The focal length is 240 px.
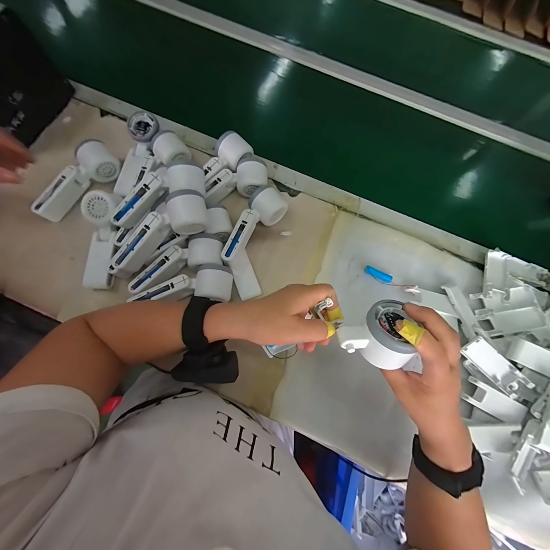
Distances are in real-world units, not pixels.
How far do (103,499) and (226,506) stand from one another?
0.093 m

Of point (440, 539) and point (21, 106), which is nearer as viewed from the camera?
point (440, 539)

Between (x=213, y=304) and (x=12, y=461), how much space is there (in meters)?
0.176

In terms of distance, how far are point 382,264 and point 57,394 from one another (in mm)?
480

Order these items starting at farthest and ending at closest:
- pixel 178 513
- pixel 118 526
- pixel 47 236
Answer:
pixel 47 236, pixel 178 513, pixel 118 526

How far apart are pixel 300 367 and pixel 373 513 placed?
0.423m

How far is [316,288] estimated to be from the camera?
269mm

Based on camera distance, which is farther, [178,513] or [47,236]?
[47,236]

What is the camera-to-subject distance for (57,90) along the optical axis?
465mm

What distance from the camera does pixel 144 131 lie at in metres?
0.447

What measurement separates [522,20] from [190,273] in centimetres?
107.1

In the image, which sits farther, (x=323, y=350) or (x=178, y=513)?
(x=323, y=350)

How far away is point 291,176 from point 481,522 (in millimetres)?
558

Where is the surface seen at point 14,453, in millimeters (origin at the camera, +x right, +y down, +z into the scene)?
(-168, 115, 154)

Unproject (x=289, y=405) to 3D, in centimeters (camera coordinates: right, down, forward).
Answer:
(2.5, 21.4, 39.0)

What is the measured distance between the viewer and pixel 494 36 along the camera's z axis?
25.18 inches

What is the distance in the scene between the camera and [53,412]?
0.183m

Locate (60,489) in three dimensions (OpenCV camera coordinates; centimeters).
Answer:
(-14.2, 14.2, 15.8)

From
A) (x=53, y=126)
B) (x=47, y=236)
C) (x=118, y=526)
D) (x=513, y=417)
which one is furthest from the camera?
(x=53, y=126)

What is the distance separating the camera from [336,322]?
27.2cm

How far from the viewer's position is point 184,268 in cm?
43.0

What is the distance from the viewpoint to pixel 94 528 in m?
0.147

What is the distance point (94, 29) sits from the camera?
107.2cm
